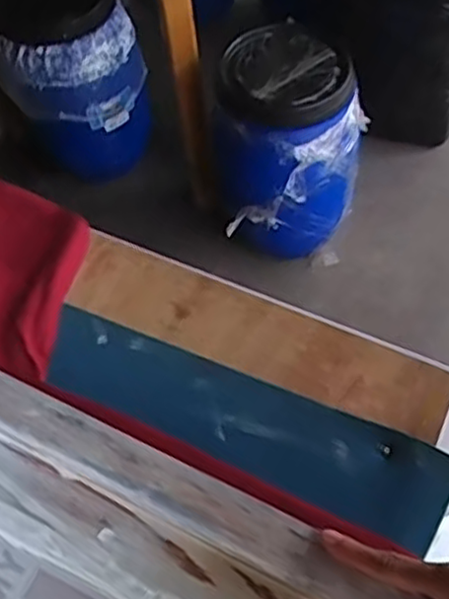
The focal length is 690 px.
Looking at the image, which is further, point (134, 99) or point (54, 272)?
point (134, 99)

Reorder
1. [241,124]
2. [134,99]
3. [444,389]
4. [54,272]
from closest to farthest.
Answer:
[444,389], [54,272], [241,124], [134,99]

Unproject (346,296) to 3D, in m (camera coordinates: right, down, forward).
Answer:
(0.312, -0.009, 1.728)

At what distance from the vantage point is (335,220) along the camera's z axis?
1601 millimetres

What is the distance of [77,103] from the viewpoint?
5.268 feet

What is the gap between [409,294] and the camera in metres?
1.720

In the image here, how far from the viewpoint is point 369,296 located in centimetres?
172.1

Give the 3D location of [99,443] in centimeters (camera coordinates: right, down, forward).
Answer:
(-9.5, 10.9, 53.6)

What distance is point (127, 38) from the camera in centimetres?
156.8

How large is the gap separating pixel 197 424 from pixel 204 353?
68 mm

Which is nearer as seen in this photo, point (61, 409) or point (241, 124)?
point (61, 409)

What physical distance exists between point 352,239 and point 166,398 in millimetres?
1249

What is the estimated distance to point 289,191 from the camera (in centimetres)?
140.7

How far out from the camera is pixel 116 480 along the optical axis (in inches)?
20.55

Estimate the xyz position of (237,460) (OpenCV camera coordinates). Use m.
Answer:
(0.011, 0.128, 0.558)

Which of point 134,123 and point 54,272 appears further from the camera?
point 134,123

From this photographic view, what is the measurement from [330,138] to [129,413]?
956 mm

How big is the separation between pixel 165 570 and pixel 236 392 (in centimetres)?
14.5

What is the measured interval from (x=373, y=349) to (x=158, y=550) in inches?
9.41

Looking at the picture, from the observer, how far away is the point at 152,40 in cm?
167.4

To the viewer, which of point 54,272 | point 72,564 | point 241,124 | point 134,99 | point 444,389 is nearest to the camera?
point 72,564

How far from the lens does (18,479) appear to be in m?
0.559

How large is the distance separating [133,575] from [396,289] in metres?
1.331
